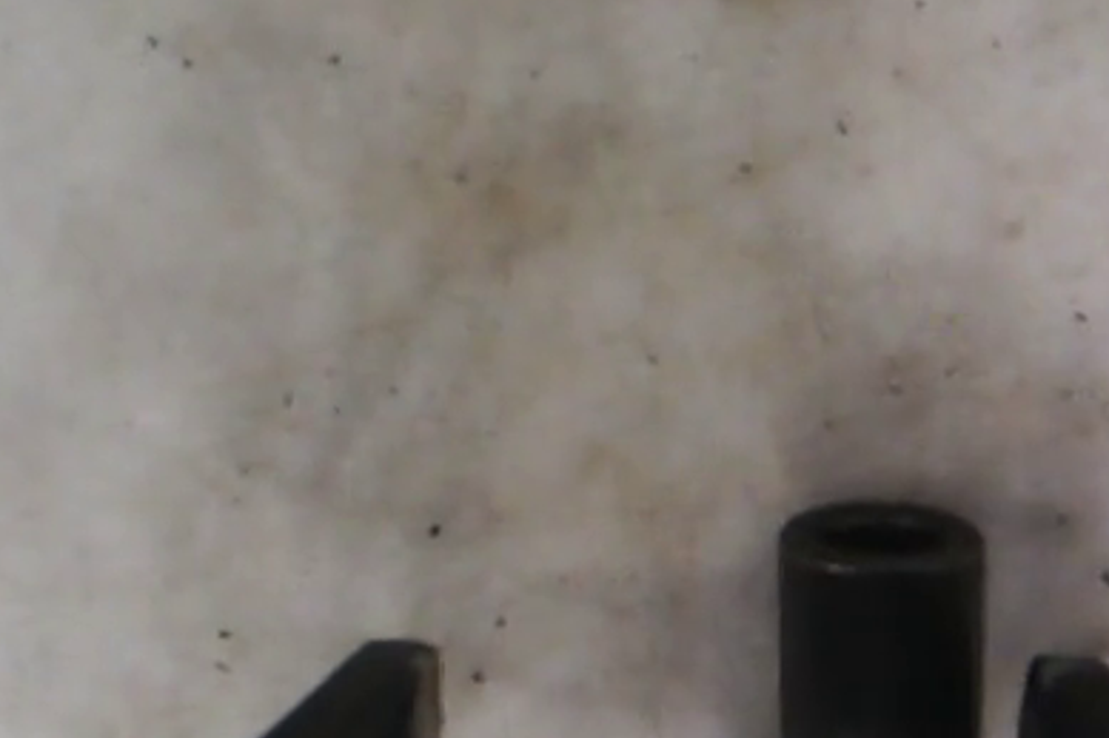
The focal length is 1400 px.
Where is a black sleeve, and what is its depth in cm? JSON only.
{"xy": [879, 719], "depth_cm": 11.9}
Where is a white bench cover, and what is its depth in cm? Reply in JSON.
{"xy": [220, 146], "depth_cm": 12.3}
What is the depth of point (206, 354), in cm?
12.7
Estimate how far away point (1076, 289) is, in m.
0.126
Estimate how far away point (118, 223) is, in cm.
12.5
